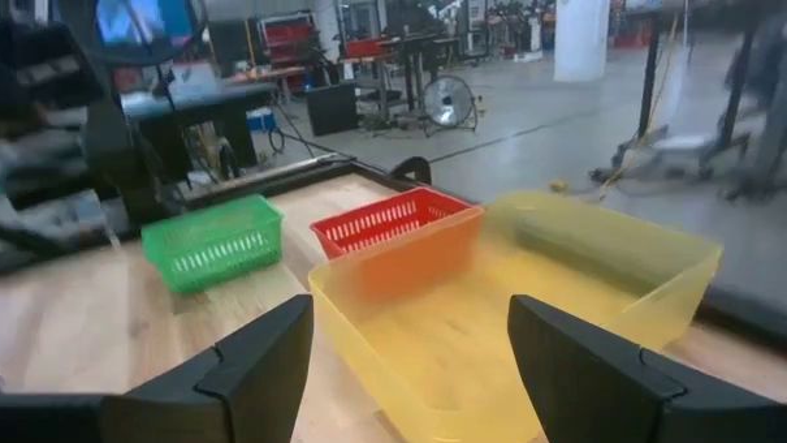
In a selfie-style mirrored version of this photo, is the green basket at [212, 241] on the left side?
no
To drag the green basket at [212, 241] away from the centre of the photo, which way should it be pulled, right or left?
left
